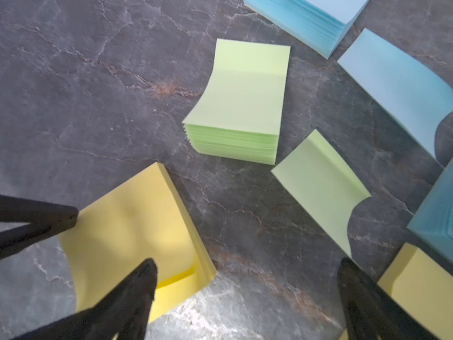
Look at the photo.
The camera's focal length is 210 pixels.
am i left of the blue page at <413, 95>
Yes
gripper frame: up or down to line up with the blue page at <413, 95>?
up
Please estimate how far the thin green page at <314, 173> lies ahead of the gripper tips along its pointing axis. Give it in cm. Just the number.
5.4
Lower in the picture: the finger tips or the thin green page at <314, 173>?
The finger tips
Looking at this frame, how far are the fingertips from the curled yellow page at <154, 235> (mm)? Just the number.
66
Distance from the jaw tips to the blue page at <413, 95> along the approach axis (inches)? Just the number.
2.9
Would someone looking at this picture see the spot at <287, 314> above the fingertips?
No
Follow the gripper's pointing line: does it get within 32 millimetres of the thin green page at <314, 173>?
No
